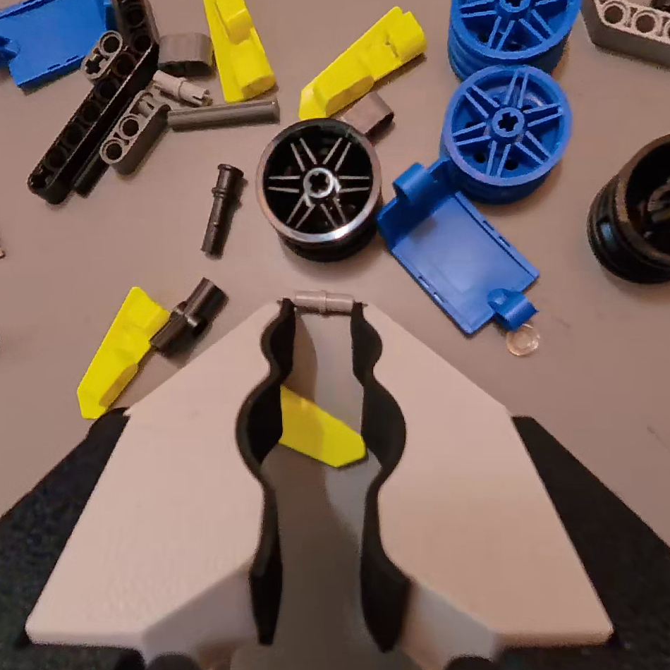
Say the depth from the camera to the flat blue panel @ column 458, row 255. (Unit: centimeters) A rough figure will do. Approximately 15 cm.
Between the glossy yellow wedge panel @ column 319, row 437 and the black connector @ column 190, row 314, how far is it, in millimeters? ~47 mm
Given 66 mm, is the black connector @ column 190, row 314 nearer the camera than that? Nope
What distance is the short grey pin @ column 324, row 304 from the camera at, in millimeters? Somewhere near 152 mm.
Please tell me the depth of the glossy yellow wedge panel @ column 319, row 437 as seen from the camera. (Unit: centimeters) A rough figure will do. 15 cm or so.
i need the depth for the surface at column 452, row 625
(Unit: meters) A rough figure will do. Somewhere near 0.06 m.
